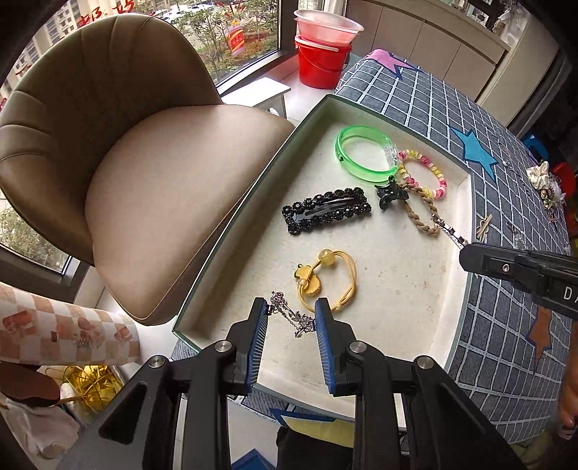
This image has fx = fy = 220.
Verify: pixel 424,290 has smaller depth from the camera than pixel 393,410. No.
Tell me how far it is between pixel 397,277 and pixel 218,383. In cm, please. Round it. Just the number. 17
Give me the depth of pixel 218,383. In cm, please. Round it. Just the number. 6
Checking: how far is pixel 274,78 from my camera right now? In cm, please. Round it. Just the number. 107
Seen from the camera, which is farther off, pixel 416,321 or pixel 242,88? pixel 242,88
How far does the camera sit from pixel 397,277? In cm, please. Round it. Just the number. 18
